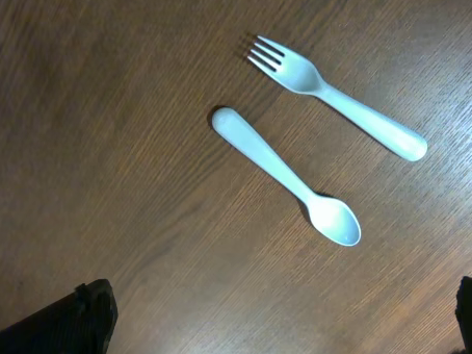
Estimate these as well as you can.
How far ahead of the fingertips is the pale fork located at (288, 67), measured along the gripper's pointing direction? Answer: Roughly 189 mm.
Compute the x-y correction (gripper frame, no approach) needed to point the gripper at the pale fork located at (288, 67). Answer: 7 mm to the right / 40 mm up.
